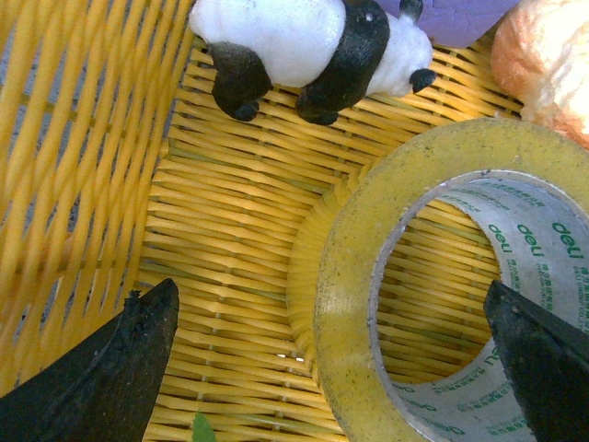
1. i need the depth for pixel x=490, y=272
around 160 mm
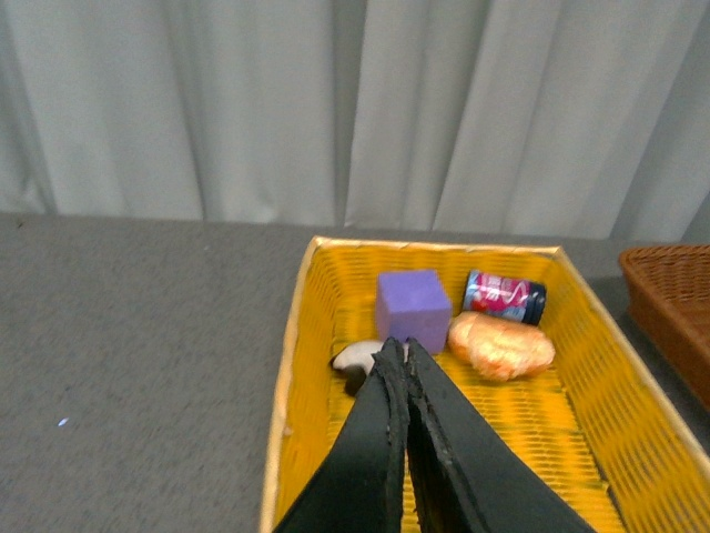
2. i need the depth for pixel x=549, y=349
around 401 mm
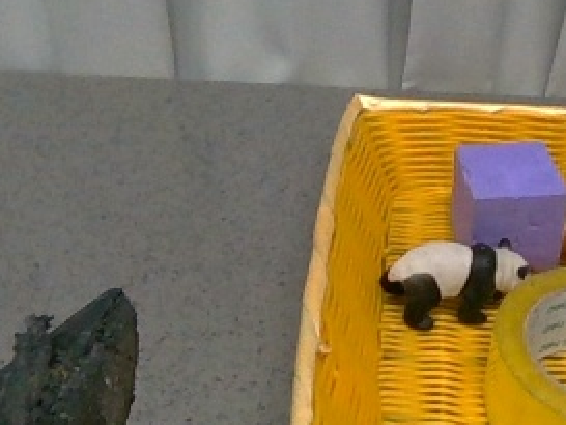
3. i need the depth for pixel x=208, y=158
around 640 mm
